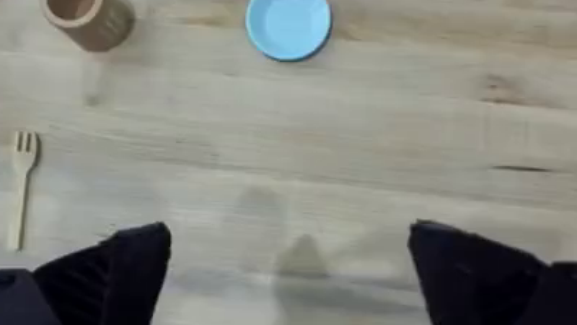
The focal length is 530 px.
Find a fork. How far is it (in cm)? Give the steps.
Pixel: (25, 149)
Edges: (20, 248), (26, 132)
Span in the image = sqrt((26 - 20)^2 + (248 - 132)^2) = 116 px
Actual span: about 11.1 cm
Distance from the camera = focal length * actual span / span in the image = 530 * 11.1 / 116 = 50.7 cm
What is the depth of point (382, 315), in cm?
47.3
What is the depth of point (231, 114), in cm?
49.8
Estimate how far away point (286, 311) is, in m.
0.479
